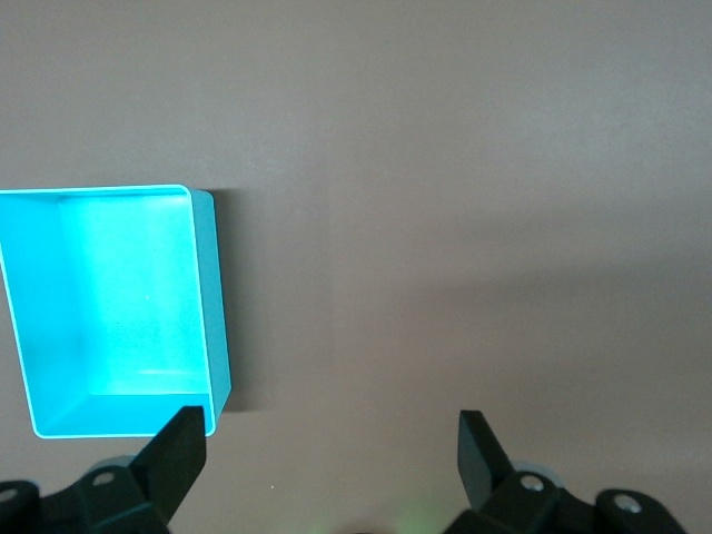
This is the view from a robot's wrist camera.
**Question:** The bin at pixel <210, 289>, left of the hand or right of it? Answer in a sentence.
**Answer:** Relative to my fingers, the bin at pixel <210, 289> is on my left.

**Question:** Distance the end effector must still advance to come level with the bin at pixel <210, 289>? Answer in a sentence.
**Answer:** The forward offset of the bin at pixel <210, 289> from the gripper's fingertips along the approach axis is 407 mm.

